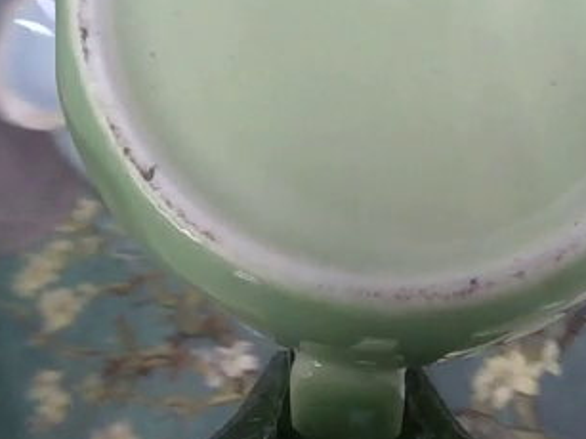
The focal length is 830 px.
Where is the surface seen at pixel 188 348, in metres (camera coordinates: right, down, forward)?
(-0.044, 0.055, 0.355)

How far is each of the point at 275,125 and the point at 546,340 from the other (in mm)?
230

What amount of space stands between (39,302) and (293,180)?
32.7cm

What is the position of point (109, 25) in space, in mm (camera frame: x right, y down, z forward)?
(-20, -22, 97)

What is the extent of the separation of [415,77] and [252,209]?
0.02 meters

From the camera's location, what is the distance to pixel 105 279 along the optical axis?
384 mm

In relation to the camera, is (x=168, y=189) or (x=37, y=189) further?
(x=37, y=189)

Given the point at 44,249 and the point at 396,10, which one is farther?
the point at 44,249

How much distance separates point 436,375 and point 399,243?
0.23 metres

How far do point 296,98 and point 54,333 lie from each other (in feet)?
1.04

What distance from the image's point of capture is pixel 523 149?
9.1 cm

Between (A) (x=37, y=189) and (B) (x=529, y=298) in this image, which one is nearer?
(B) (x=529, y=298)

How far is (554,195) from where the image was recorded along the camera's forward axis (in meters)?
0.09

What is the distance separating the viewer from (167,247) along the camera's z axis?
96 mm

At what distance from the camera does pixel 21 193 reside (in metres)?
0.38

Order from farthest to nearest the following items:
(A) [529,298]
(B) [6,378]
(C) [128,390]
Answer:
(B) [6,378], (C) [128,390], (A) [529,298]

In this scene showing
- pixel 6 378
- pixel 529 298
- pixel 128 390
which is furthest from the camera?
pixel 6 378

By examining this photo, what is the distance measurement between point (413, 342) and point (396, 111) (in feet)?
0.09

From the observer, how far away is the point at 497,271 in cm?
8.9

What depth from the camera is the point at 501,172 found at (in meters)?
0.09

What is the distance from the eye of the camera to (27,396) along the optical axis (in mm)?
383

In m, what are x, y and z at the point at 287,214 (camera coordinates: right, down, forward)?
(0.000, 0.000, 0.093)

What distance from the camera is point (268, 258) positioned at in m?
0.09
